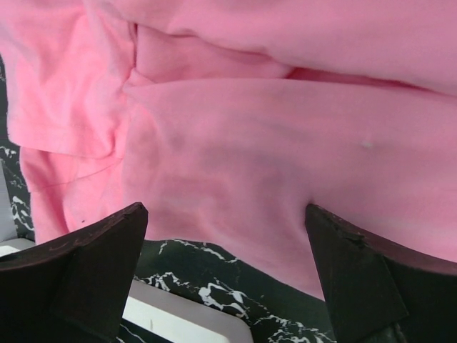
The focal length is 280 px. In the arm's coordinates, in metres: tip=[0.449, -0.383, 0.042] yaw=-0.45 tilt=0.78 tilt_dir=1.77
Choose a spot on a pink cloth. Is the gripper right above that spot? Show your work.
Pink cloth: at (193, 108)
Going straight down, the gripper lands at: (227, 209)
Gap right in the picture ≈ -0.021 m
Gap up in the picture ≈ 0.052 m
Picture right, in the arm's axes = (cos(yaw), sin(yaw)) = (cos(-0.45), sin(-0.45)) = (0.900, -0.435)
Picture up, in the arm's axes = (-sin(yaw), cos(yaw)) = (0.435, 0.900)
Move = gap right * picture right + gap up * picture up = -0.021 * (0.900, -0.435) + 0.052 * (0.435, 0.900) = (0.004, 0.056) m
New position = tip + move = (0.449, -0.383) + (0.004, 0.056) = (0.453, -0.327) m
Distance to move = sqrt(0.004^2 + 0.056^2) = 0.056 m
Lined up (within 0.02 m)? 0.056 >= 0.02, so no
